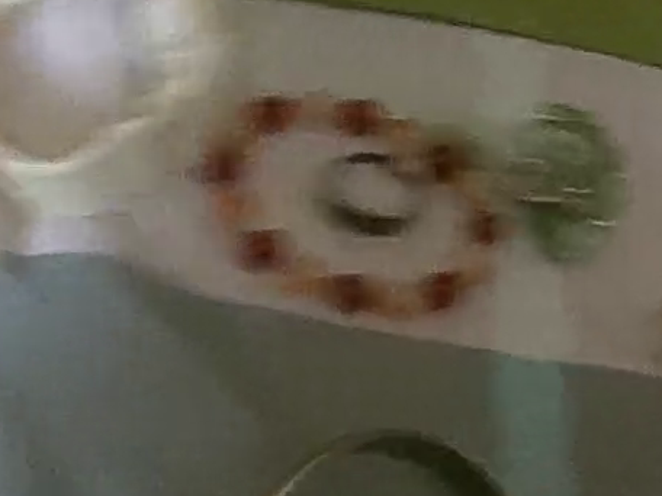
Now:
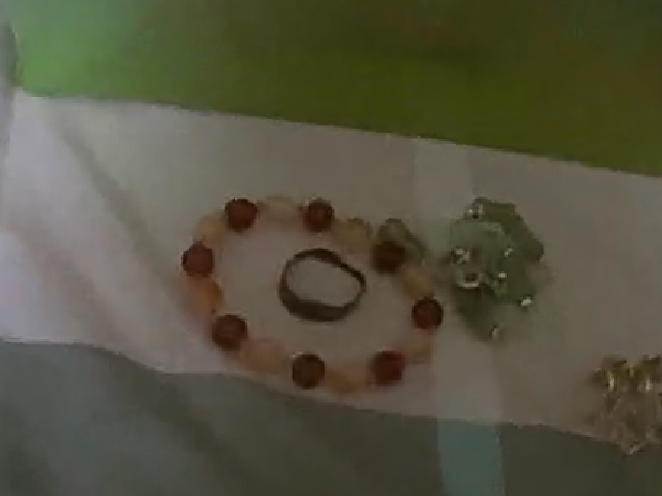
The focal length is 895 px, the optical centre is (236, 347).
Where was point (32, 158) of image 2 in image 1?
[45, 51]
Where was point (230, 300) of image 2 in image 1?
[262, 212]
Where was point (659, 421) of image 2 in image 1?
out of view
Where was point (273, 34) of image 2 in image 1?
out of view
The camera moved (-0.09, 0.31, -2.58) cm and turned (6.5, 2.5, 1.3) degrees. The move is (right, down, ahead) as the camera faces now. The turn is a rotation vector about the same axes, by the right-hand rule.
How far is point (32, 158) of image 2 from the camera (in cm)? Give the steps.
In image 1: (45, 51)
Lens distortion: too large to triangulate
Depth by eye ≈ 22.3 cm
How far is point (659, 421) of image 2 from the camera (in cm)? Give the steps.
In image 1: out of view, so can't triangulate
Depth by eye ≈ 20.8 cm
